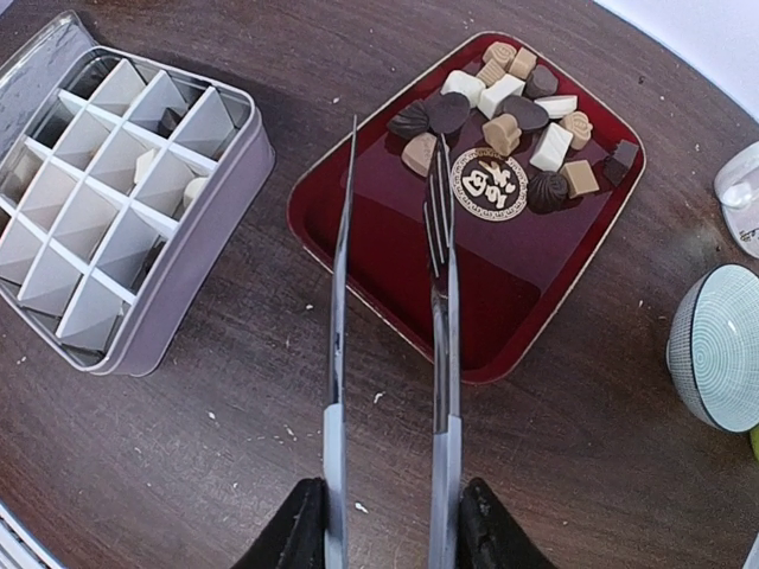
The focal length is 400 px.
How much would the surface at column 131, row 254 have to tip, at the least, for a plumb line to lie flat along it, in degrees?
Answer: 1
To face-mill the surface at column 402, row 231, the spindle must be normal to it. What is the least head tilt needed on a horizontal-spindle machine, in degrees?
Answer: 89
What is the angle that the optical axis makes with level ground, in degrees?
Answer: 77
